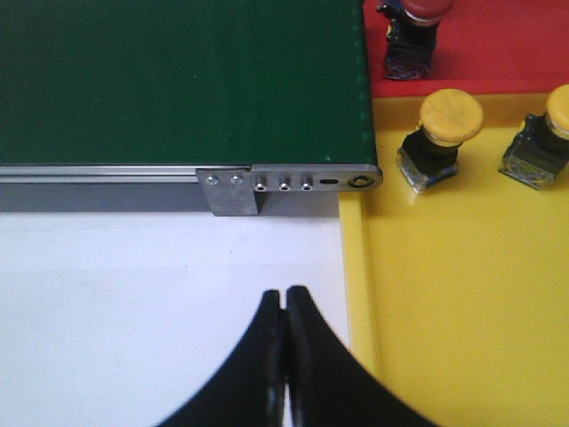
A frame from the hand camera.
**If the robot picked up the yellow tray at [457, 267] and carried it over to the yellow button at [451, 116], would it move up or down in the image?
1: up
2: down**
1

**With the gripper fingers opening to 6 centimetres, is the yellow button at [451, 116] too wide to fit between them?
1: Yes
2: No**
2

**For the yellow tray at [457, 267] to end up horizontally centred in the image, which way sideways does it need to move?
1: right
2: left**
2

